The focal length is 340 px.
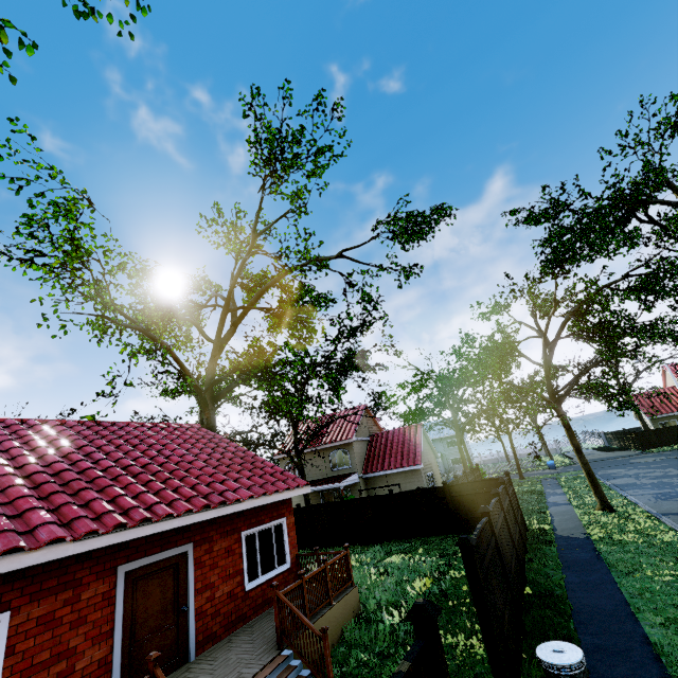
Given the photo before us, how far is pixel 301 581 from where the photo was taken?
27.0ft

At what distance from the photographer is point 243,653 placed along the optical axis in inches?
284

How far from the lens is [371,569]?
44.1ft

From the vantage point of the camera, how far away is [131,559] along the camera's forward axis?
6.96m

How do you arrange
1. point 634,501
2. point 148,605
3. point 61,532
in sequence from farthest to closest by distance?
point 634,501, point 148,605, point 61,532

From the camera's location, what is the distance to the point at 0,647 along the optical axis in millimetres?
5066

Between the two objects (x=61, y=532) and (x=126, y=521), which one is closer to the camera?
(x=61, y=532)

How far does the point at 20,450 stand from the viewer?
789 centimetres

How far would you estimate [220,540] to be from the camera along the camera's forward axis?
887 centimetres

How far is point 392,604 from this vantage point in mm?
9617

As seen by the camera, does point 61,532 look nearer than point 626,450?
Yes

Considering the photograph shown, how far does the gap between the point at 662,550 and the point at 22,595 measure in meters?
16.6

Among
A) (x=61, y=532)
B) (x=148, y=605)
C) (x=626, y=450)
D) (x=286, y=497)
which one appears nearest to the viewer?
(x=61, y=532)

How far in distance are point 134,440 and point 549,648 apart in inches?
446

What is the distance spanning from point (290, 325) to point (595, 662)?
21462 mm

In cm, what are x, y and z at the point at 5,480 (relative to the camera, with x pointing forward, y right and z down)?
(663, -652, 277)

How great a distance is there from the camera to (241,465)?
11633 millimetres

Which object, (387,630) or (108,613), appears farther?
(387,630)

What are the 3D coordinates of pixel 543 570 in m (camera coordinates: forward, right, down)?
(10.85, 6.56, 7.41)

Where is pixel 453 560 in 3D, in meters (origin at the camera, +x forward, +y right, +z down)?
(12.99, 4.41, 8.51)

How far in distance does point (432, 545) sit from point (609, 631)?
9021 millimetres

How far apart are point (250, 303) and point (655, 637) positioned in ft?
76.6

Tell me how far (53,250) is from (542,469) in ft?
162
